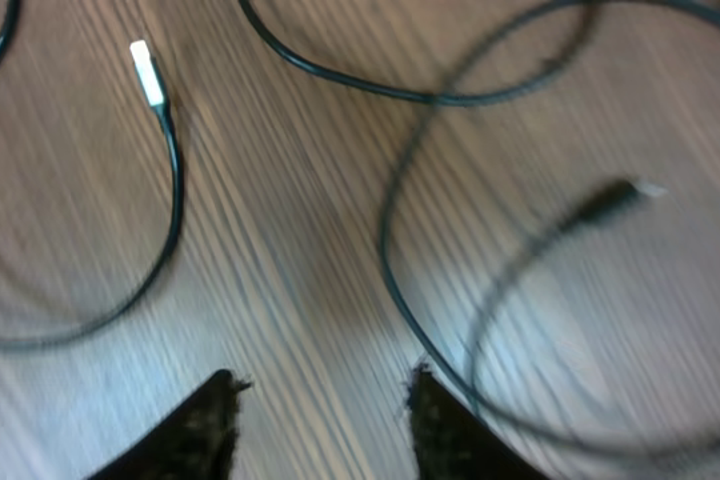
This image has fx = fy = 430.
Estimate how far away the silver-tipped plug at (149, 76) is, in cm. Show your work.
Physical size ~ 3.0 cm
Endpoints: (138, 42), (159, 105)
Apparent size = sqrt((159 - 138)**2 + (105 - 42)**2) = 66 px
Distance from the camera = focal length * physical size / apparent size = 430 * 3.0 / 66 = 19.5 cm
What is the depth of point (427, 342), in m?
0.22
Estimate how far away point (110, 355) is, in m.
0.23
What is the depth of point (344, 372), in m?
0.22
